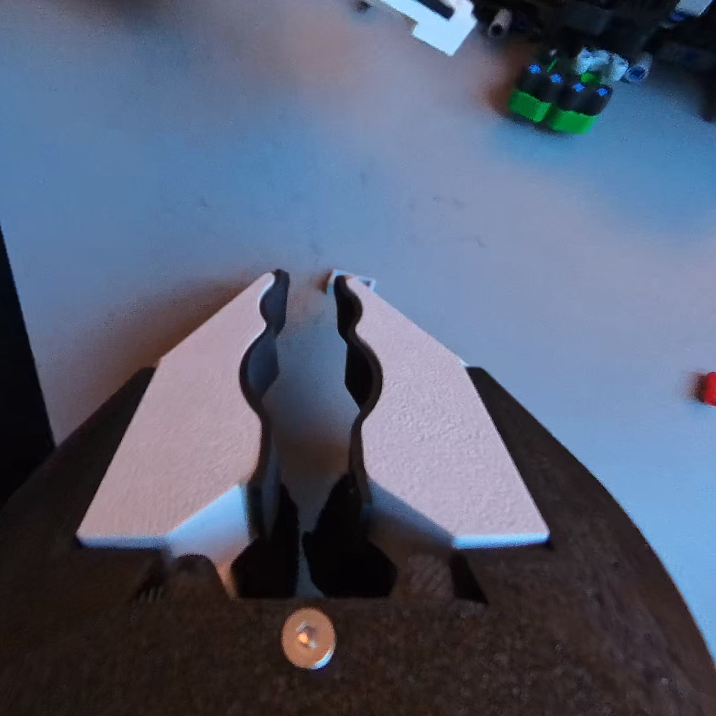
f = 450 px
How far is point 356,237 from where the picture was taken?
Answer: The camera is 16.8cm from point 356,237.
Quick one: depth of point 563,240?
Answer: Depth: 16.9cm.
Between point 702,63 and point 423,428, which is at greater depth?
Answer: Point 702,63.
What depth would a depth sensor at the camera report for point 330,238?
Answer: Looks like 16.7cm.
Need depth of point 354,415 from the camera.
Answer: It's about 15.3cm away.
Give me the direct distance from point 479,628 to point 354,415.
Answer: Somewhere around 10.1cm.
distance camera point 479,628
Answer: Roughly 5.4cm from the viewpoint.
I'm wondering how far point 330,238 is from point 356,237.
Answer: I'd say 1.0cm.
